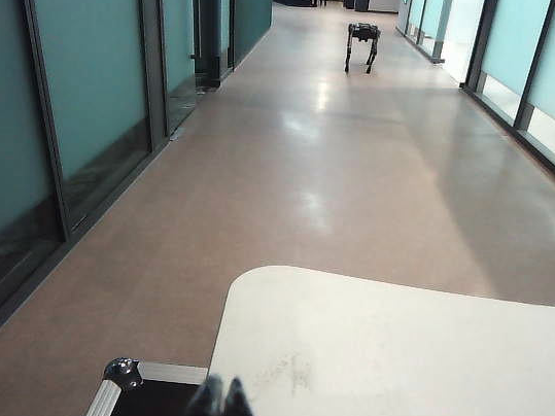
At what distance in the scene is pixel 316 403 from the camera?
29.6 cm

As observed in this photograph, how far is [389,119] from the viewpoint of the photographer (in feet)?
10.081

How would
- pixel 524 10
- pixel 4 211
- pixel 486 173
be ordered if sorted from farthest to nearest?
pixel 524 10, pixel 486 173, pixel 4 211

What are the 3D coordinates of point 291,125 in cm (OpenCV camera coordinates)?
(8.6, -49.9, 280.9)

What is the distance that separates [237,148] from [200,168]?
0.317m

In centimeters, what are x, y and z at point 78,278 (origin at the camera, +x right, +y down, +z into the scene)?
(-61.9, 22.0, 145.0)

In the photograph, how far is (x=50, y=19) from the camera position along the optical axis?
143.4 centimetres

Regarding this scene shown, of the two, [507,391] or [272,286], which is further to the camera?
[272,286]

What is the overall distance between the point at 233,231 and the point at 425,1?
3.924 metres

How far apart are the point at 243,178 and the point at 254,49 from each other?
259.8 cm

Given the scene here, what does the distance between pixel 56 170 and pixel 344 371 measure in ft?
4.731

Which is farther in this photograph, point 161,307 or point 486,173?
point 486,173

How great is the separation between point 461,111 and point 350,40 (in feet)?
5.169

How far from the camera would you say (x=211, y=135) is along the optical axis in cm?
257.9

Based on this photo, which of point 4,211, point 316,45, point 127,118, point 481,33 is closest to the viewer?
point 4,211

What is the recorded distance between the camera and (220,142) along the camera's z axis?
2.498 metres

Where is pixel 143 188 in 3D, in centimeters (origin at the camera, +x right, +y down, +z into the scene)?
(-56.9, -8.1, 197.7)

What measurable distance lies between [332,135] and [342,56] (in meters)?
2.032

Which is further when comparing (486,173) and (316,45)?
(316,45)

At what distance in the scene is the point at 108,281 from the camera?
1.444 metres

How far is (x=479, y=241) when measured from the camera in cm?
185.0

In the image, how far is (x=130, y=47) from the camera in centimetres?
195.4

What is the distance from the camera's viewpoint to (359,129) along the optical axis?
2859 millimetres
